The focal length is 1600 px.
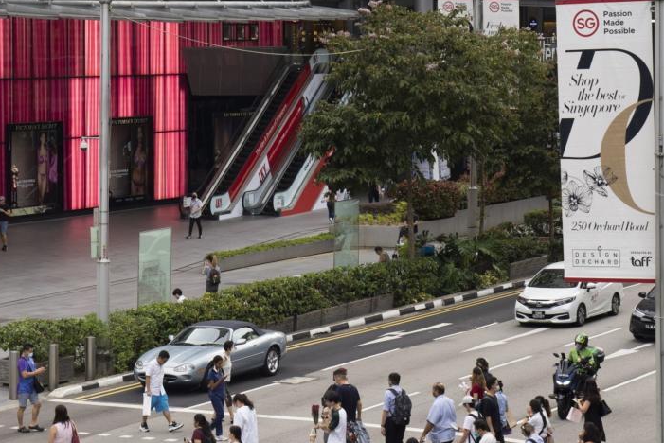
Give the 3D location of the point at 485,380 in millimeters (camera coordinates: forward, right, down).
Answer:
(25278, 2412, 2498)

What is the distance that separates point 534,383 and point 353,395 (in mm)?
8435

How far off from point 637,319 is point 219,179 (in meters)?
28.3

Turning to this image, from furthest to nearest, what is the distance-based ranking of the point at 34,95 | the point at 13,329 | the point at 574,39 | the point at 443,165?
1. the point at 443,165
2. the point at 34,95
3. the point at 13,329
4. the point at 574,39

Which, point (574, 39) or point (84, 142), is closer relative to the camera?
point (574, 39)

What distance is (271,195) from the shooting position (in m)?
63.5

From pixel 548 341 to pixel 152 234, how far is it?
951 centimetres

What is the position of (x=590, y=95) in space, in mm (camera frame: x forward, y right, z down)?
(16921, 2691, -1315)

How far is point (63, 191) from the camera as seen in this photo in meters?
60.5

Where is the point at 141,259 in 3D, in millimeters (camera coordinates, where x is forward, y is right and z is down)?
(35745, -4271, 858)

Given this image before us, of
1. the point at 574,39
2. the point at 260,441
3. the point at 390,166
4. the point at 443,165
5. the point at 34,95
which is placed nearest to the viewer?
the point at 574,39

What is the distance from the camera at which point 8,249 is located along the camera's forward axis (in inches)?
2028

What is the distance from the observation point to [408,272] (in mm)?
43540

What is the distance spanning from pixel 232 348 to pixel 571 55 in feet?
52.8

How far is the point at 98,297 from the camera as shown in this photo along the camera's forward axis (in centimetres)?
3315

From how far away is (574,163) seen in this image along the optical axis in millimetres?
17045

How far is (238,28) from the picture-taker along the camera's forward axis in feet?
222

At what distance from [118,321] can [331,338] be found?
6.77 m

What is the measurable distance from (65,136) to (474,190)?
17.0m

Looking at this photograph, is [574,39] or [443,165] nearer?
[574,39]

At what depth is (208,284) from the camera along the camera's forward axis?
130 ft

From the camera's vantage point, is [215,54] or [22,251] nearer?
[22,251]

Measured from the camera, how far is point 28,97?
58.0m
